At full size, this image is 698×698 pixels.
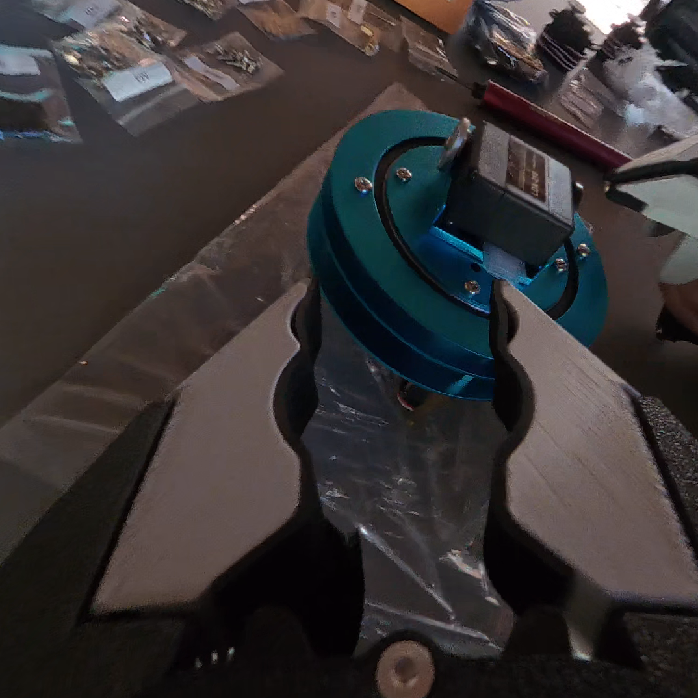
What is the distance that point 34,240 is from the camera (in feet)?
0.687

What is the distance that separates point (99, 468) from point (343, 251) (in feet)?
0.344

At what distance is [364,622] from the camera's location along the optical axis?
181 millimetres

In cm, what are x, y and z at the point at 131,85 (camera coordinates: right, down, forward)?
(-9.8, -12.3, 25.7)

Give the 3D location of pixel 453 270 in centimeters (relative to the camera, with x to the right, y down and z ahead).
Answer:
(3.7, -2.7, 17.3)

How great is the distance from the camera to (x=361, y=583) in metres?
0.187

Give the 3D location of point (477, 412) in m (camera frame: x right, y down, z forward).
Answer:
(0.063, 0.030, 0.242)

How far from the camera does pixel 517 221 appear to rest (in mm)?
166

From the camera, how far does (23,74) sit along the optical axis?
0.242 meters

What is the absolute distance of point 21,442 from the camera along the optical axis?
176 millimetres

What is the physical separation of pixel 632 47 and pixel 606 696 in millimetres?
637

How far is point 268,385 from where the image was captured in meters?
0.098

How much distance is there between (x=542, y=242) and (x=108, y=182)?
0.592 ft

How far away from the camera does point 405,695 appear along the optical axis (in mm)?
52

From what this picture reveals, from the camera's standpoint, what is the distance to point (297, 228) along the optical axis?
0.847ft
